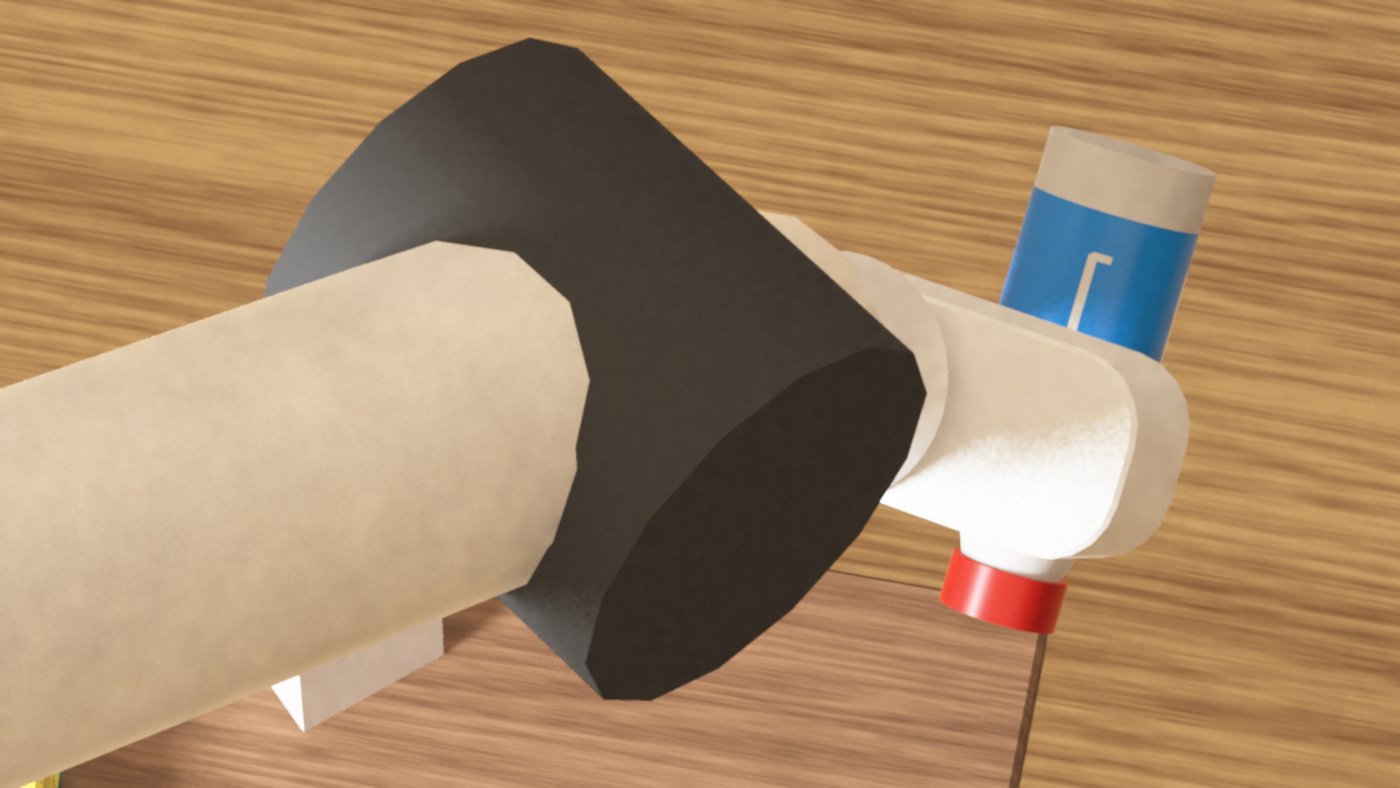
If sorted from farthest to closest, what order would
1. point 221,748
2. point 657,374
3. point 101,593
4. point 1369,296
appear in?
1. point 1369,296
2. point 221,748
3. point 657,374
4. point 101,593

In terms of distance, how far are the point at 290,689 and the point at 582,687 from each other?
85 millimetres

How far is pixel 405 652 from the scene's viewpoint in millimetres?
1801

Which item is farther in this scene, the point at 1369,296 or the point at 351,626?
the point at 1369,296

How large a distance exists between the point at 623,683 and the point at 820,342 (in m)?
0.088

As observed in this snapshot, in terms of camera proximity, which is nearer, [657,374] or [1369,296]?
[657,374]

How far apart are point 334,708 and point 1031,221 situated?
1.081 feet

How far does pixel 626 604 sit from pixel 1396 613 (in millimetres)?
1473

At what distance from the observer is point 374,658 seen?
179.3cm

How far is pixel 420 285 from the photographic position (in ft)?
4.238

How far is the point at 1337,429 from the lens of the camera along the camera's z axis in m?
2.796

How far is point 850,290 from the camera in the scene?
1393mm

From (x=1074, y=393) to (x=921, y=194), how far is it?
142.9cm

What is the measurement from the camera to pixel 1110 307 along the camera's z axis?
1553 mm

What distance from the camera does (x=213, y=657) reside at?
1.233 metres

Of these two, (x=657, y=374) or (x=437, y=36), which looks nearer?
(x=657, y=374)

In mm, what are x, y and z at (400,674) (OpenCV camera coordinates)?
(-86, 80, 1810)

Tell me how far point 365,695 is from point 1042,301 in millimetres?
326

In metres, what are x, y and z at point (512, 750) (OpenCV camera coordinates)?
(-0.053, 0.101, 1.800)

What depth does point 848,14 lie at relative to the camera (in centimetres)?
291.3

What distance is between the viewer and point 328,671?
178.3cm

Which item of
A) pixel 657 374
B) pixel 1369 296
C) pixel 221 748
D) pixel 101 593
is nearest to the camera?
pixel 101 593

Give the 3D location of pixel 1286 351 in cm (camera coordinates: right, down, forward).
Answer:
(26.1, -1.9, 281.8)
